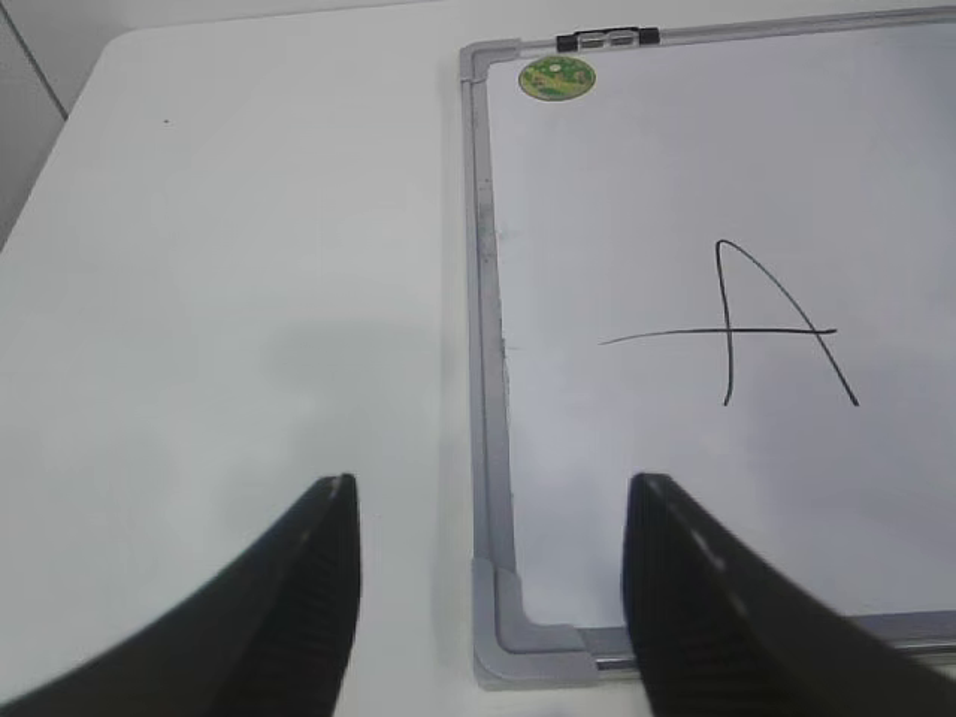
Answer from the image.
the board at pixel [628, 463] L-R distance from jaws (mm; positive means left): -64
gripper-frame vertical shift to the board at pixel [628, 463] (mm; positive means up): -102
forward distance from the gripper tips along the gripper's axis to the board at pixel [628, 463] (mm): 189
